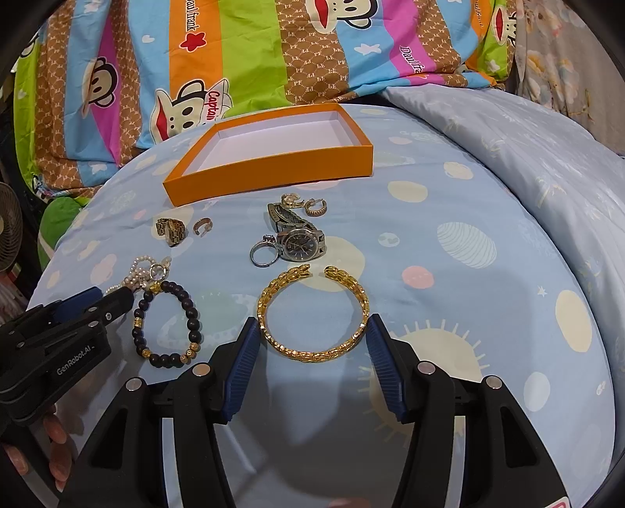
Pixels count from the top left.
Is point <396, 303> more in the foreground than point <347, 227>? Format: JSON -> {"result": true}
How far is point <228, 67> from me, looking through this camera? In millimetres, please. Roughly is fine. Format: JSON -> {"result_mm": 400}
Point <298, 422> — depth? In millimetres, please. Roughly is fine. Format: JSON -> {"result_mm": 95}
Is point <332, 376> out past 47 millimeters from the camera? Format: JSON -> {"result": true}
